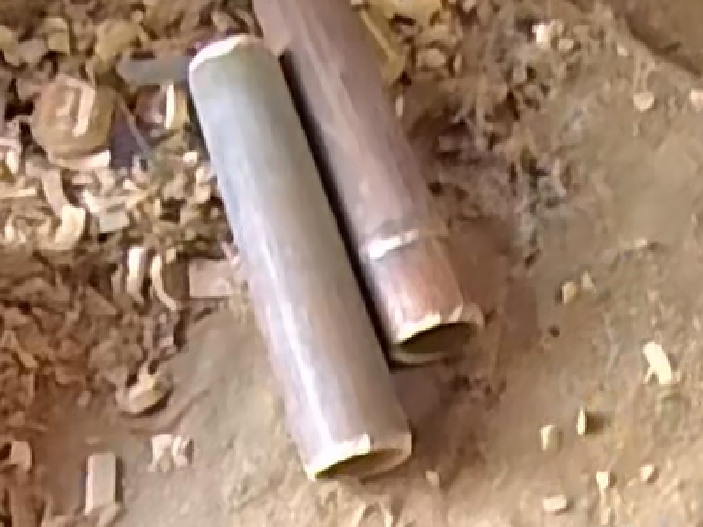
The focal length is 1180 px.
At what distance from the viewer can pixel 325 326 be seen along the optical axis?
2.019 feet

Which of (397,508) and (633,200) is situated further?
(633,200)

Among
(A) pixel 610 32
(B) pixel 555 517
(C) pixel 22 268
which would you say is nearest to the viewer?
(B) pixel 555 517

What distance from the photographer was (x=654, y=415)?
63.1cm

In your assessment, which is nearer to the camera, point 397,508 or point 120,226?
point 397,508

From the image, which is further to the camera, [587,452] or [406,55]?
[406,55]

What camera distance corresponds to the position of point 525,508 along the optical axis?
0.613 m

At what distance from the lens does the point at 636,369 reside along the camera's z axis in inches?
25.35

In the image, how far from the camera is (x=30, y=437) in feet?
2.123

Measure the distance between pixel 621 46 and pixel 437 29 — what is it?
12.0cm

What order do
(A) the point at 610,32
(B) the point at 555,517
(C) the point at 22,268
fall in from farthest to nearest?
(A) the point at 610,32 → (C) the point at 22,268 → (B) the point at 555,517

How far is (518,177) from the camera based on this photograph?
0.707 metres

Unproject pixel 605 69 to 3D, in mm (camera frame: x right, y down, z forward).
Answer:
(161, -123, 739)

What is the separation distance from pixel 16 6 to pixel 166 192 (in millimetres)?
187

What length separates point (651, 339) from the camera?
0.653m

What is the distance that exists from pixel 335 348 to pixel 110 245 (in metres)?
0.159

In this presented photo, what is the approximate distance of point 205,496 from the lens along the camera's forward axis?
2.064 feet

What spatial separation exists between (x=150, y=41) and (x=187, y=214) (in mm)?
132

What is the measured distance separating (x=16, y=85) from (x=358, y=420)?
1.047ft

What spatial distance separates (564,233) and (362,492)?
0.193m

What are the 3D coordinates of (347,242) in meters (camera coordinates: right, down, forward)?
(-0.002, -0.012, 0.643)

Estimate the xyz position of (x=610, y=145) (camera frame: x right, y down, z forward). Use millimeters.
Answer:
(159, -72, 713)

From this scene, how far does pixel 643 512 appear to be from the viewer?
0.605 meters
